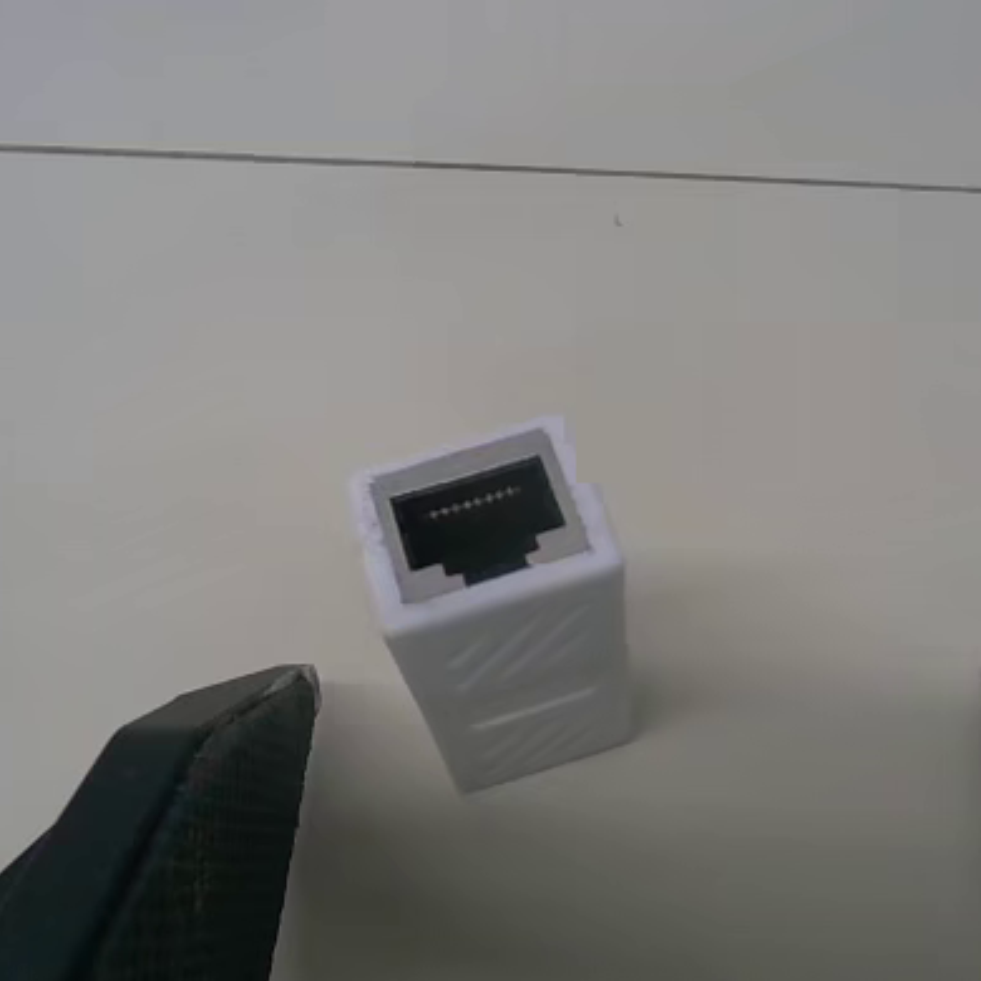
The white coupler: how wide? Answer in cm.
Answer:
Roughly 2.0 centimetres
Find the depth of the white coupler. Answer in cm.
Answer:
Roughly 8.0 centimetres
